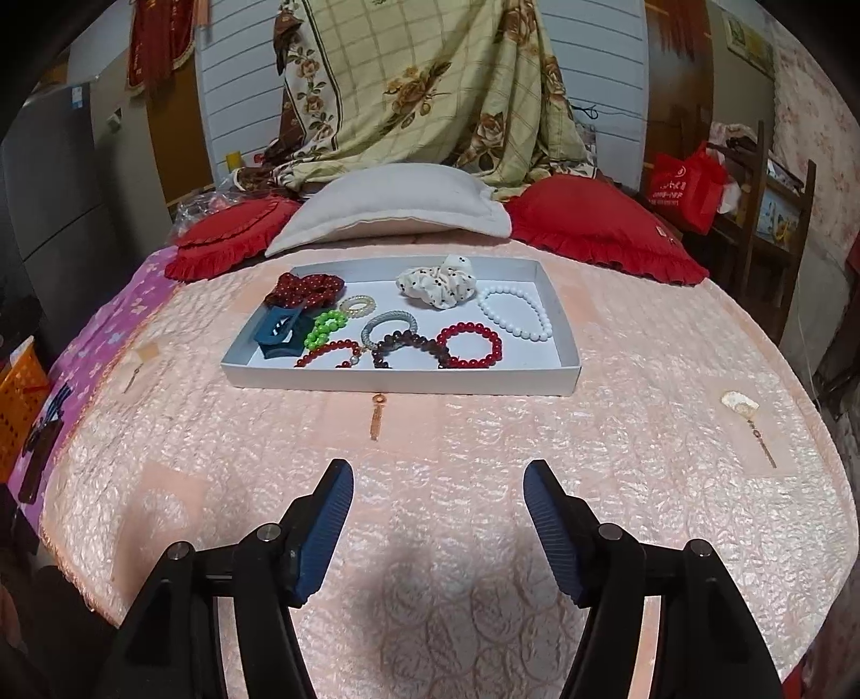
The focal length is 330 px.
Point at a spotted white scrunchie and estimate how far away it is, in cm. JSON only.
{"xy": [438, 283], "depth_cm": 35.2}
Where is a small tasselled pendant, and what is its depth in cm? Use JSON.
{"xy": [377, 414], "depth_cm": 27.0}
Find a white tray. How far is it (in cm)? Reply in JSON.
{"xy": [398, 379], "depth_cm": 27.7}
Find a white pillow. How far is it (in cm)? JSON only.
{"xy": [393, 207], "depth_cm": 47.9}
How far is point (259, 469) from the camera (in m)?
0.23
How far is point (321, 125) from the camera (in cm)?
84.0
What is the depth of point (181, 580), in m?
0.05
